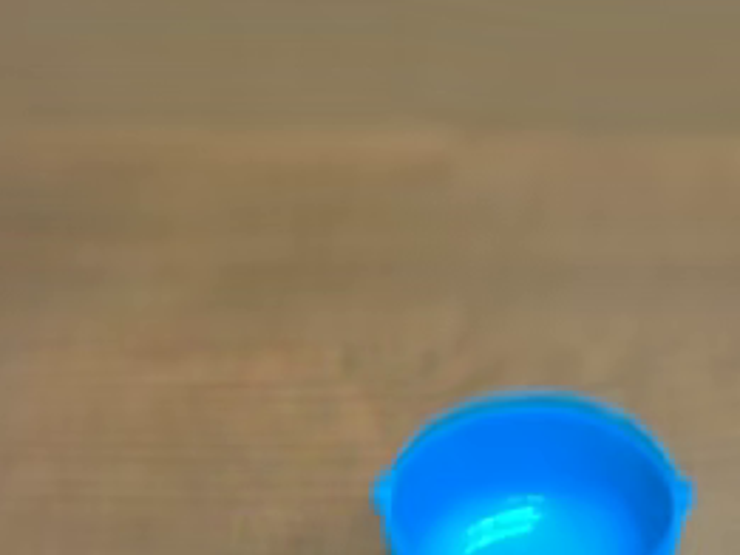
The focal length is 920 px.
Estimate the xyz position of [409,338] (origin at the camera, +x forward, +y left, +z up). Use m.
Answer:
(0.420, -0.019, -0.028)

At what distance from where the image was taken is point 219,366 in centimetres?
41.6

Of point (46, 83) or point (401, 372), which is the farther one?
point (46, 83)

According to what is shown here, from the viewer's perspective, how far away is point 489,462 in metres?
0.306

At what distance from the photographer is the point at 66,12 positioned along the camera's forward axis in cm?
63.4

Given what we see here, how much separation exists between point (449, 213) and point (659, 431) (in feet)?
0.667

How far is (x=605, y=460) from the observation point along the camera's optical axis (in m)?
0.293

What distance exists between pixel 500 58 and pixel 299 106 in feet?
0.453

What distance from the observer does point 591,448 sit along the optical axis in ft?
0.973

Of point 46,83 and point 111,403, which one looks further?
point 46,83

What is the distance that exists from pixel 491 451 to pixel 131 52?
43.3cm

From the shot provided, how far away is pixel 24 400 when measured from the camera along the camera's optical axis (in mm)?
410

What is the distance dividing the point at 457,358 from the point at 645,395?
8.4cm

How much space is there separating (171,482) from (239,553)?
1.83 inches

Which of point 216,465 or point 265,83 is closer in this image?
point 216,465

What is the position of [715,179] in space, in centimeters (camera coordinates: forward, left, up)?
(52.5, -20.6, 5.9)

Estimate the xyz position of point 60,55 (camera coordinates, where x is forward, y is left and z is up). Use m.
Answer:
(0.649, 0.191, 0.142)

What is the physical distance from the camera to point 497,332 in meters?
0.415

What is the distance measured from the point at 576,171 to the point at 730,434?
241 millimetres

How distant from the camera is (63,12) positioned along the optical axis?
24.95 inches

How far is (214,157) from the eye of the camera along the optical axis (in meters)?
0.603

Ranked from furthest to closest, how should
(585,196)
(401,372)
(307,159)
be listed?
(307,159) → (585,196) → (401,372)

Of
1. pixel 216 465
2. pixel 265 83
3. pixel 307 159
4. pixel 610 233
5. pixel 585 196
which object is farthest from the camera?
pixel 265 83
